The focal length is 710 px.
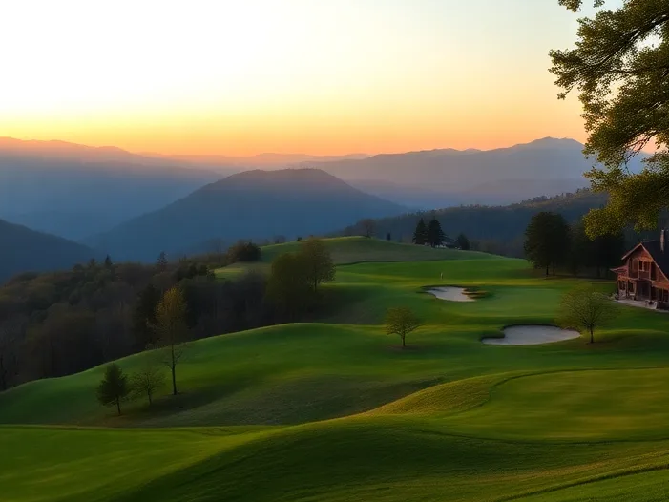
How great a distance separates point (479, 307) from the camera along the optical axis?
65.8 meters

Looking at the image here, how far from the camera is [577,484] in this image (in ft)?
42.8

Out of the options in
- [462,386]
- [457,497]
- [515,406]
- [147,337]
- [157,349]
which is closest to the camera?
[457,497]

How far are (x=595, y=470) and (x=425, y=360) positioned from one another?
30.5 m

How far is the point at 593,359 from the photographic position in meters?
38.8

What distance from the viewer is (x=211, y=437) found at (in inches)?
1155

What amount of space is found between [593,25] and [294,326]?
45.4 meters

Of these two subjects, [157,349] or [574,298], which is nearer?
[574,298]

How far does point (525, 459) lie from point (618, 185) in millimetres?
7322

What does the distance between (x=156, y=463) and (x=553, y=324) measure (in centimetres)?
3747

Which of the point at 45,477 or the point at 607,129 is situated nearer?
the point at 607,129

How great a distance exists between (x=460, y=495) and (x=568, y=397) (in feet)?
36.6

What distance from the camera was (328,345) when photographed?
171 feet

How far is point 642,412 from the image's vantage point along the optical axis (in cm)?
2104

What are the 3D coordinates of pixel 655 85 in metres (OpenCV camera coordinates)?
(7.71, -3.99, 16.04)

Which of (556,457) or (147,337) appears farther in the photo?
(147,337)

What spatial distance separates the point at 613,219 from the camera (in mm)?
17628

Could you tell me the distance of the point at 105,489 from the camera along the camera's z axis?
23.0m

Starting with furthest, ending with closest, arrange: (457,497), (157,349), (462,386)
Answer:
(157,349) → (462,386) → (457,497)

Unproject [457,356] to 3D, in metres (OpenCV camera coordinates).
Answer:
(7.96, 6.78, 45.06)

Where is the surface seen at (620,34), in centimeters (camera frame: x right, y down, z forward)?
(681, -515, 1591)

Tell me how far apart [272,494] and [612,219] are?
11.2 metres

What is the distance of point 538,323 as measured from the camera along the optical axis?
181 ft
